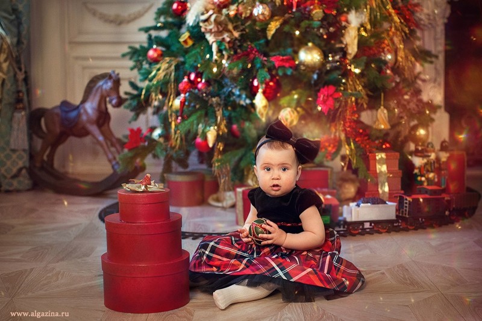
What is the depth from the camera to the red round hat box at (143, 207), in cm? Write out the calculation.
Opposite edges: (118, 206), (169, 205)
Actual size parallel to the image plane ≈ 13.4 cm
Size in pixels = √((169 − 118)² + (206 − 205)²) = 51 px
Focal length ≈ 510 px
Depth = focal length × actual size / size in pixels = 510 × 13.4 / 51 = 134.0 cm
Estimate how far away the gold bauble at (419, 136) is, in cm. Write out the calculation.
Opposite edges: (418, 124), (418, 145)
Actual size parallel to the image plane ≈ 12.2 cm
Size in pixels = 145 − 124 = 21 px
Depth = focal length × actual size / size in pixels = 510 × 12.2 / 21 = 296.3 cm
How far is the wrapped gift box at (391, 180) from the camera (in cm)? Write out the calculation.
Opposite edges: (360, 181), (401, 179)
Actual size parallel to the image plane ≈ 20.1 cm
Size in pixels = √((401 − 360)² + (181 − 179)²) = 41 px
Depth = focal length × actual size / size in pixels = 510 × 20.1 / 41 = 250.0 cm
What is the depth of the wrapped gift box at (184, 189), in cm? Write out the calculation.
Opposite edges: (165, 184), (203, 184)
Actual size parallel to the image plane ≈ 22.4 cm
Size in pixels = 203 − 165 = 38 px
Depth = focal length × actual size / size in pixels = 510 × 22.4 / 38 = 300.6 cm
